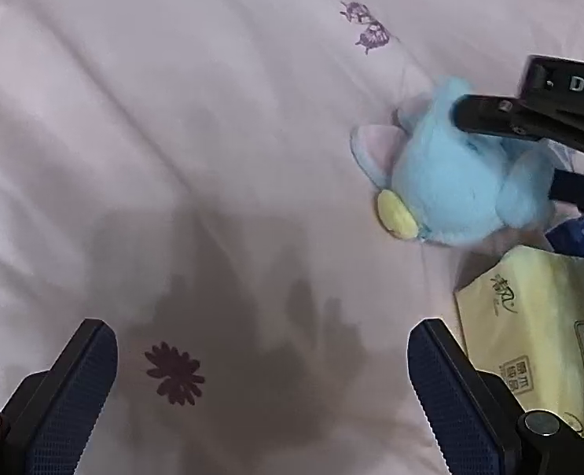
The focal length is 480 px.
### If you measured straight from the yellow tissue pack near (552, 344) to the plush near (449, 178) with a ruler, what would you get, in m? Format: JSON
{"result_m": 0.091}

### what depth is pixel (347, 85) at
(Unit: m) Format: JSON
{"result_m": 0.286}

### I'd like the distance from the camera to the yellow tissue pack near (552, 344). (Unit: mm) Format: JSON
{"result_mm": 190}

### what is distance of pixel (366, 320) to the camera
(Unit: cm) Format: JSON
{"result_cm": 22.1}

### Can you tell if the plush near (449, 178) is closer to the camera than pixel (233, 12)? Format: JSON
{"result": true}

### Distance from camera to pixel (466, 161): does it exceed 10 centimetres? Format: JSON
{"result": true}

